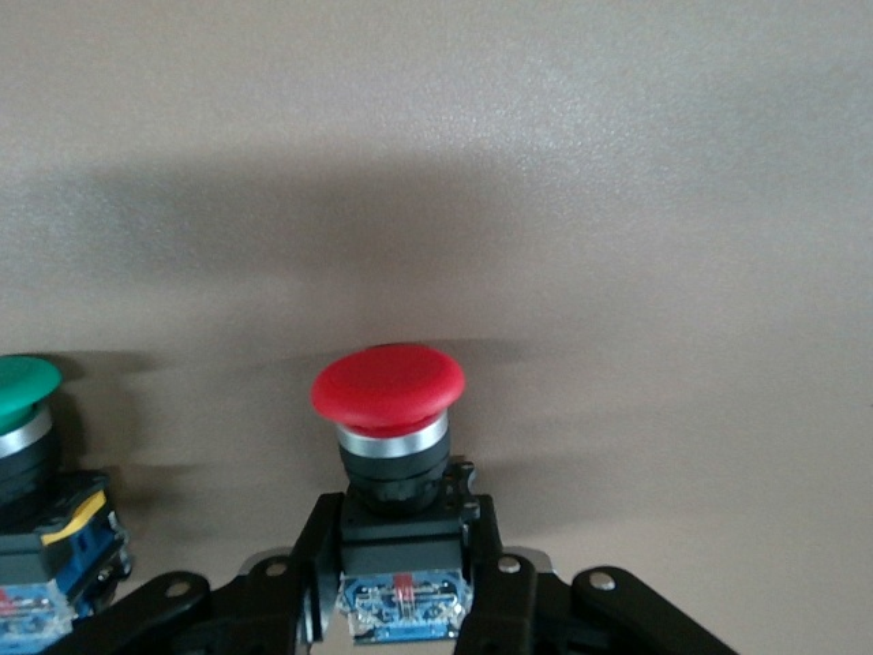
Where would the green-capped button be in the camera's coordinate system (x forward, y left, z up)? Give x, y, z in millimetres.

[139, 109, -13]

